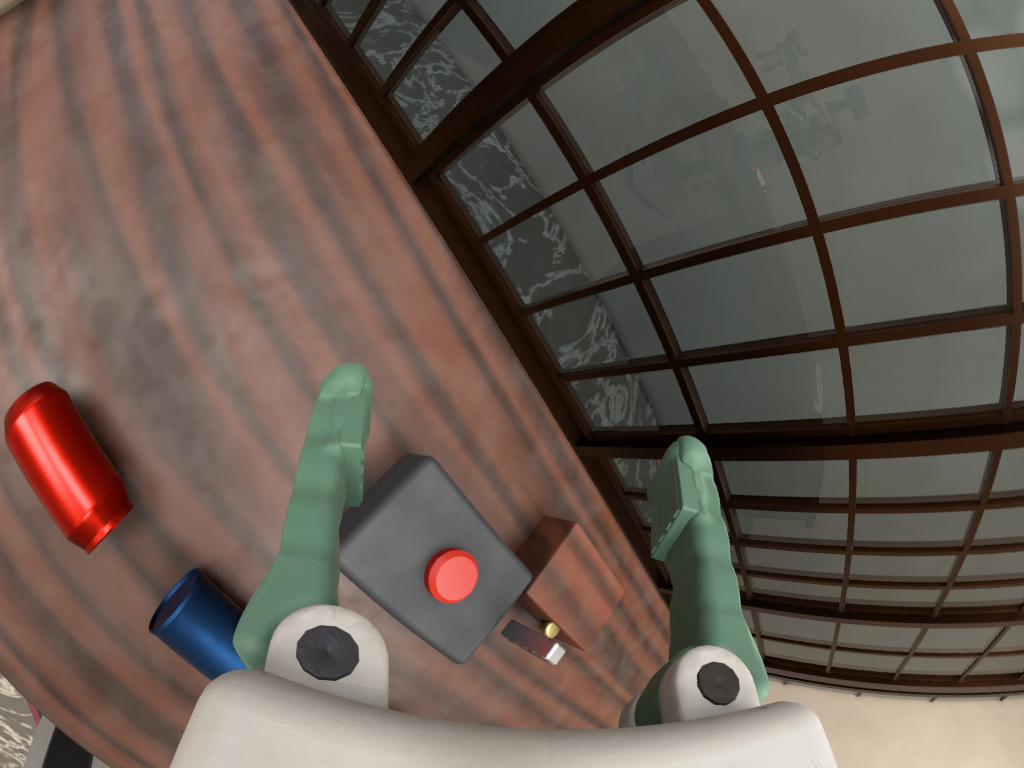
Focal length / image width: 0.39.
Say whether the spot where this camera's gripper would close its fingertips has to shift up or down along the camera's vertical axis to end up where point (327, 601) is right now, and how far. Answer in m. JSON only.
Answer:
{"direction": "down", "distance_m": 0.018}

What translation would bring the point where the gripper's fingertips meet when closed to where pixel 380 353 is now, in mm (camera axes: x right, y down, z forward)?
(-111, -43, 183)

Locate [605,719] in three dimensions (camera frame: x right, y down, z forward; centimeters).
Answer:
(14.7, 52.9, 46.5)

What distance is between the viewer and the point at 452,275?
36.9 centimetres

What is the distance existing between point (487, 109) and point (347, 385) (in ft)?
3.14

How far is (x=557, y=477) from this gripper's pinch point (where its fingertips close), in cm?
31.4

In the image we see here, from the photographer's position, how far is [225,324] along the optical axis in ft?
0.78

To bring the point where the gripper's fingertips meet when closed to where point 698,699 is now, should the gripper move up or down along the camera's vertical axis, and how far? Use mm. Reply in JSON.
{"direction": "down", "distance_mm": 34}

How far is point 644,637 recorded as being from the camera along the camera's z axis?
1.747 ft

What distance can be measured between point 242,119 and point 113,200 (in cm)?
13.1

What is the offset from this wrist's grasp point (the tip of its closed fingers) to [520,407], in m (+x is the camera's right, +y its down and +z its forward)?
(0.006, 0.006, 0.273)

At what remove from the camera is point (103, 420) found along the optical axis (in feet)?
0.56

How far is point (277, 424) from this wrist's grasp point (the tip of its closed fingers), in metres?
0.22

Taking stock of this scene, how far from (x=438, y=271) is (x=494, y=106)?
28.26 inches

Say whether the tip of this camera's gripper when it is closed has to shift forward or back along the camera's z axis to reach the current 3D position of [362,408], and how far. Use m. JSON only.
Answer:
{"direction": "back", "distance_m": 0.028}

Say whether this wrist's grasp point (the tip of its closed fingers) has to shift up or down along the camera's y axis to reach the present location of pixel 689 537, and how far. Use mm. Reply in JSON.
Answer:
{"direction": "down", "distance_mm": 23}

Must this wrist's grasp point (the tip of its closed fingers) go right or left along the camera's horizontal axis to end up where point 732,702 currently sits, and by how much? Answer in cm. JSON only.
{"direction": "right", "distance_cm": 3.5}

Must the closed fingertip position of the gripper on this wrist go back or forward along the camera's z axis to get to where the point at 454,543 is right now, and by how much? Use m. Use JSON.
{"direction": "forward", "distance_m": 0.155}

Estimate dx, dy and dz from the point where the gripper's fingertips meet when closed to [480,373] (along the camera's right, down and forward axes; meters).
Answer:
(-0.033, -0.028, 0.246)

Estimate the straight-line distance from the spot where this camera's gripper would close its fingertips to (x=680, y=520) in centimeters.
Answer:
5.9
